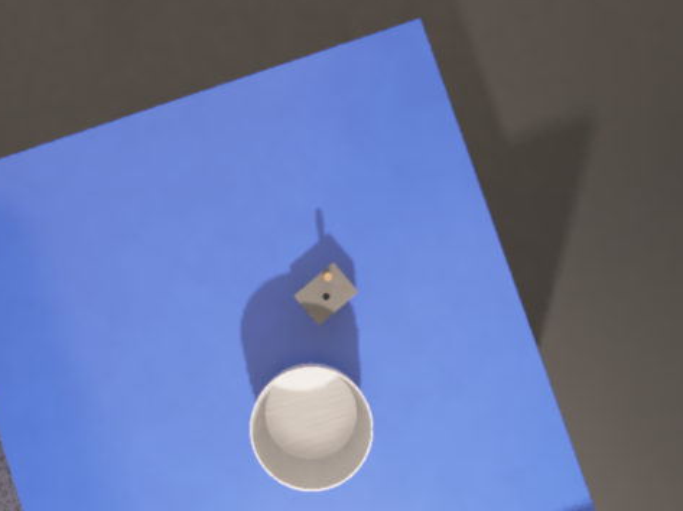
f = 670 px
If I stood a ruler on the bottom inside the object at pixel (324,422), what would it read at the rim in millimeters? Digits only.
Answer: 114
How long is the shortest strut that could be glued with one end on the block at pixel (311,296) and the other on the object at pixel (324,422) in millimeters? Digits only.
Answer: 57
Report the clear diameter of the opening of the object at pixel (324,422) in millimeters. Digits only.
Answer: 169
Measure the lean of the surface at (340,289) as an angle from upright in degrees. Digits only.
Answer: 90
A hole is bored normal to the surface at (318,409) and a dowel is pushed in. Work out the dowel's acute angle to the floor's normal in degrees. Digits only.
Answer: 0
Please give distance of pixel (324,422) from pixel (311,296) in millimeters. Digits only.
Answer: 203
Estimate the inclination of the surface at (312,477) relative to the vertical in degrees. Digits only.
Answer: 4
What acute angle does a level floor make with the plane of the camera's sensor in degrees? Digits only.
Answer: 4
